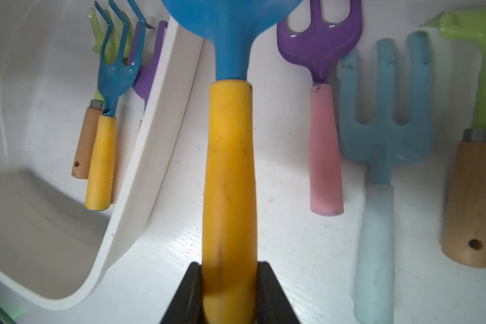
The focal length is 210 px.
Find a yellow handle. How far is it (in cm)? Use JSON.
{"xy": [99, 191], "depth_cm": 22.5}
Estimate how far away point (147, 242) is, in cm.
23.4
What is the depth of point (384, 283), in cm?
15.0
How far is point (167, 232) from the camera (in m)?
0.227
